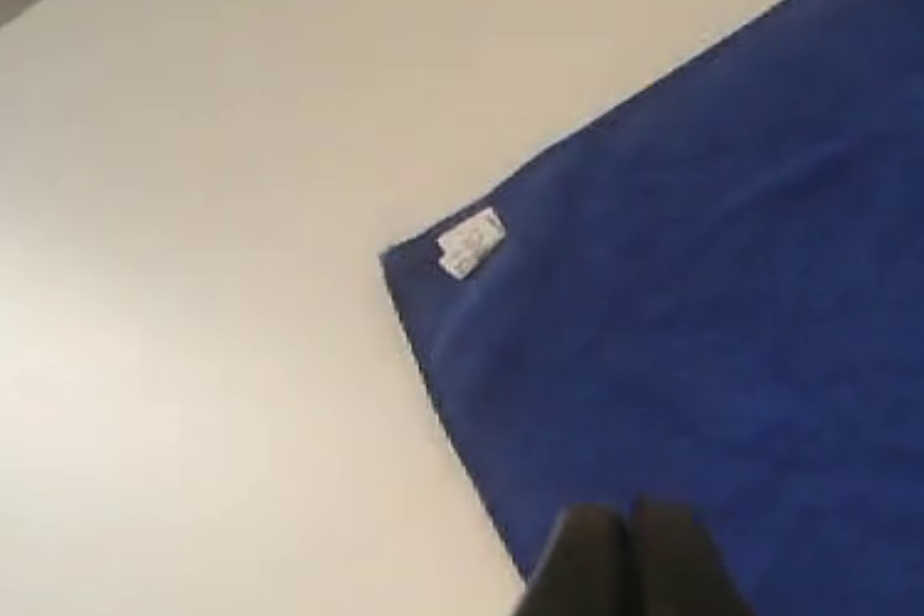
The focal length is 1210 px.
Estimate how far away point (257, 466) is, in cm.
52.4
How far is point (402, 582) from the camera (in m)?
0.49
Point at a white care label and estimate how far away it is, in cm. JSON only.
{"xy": [474, 237], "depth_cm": 51.6}
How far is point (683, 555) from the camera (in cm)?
10.4
